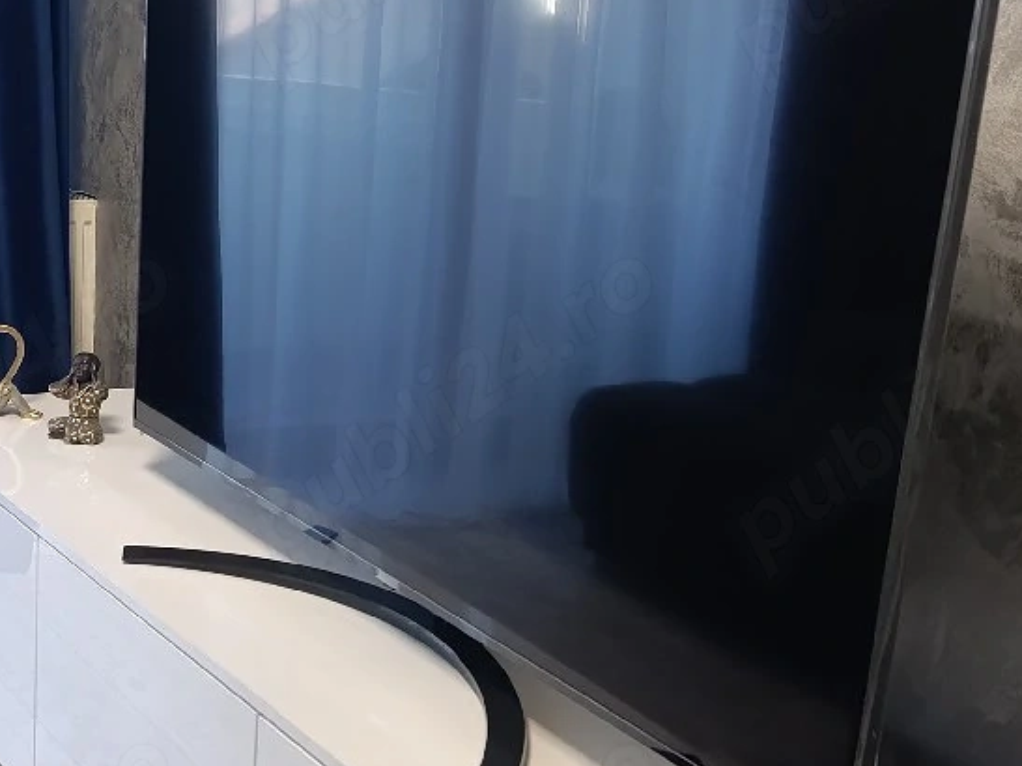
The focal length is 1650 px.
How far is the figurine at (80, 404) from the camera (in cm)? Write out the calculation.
Opposite edges: (80, 351), (80, 445)
True size ≈ 14.4 cm
Size in pixels = 445 − 351 = 94 px
Distance = focal length × true size ÷ size in pixels = 1650 × 14.4 ÷ 94 = 252.8 cm
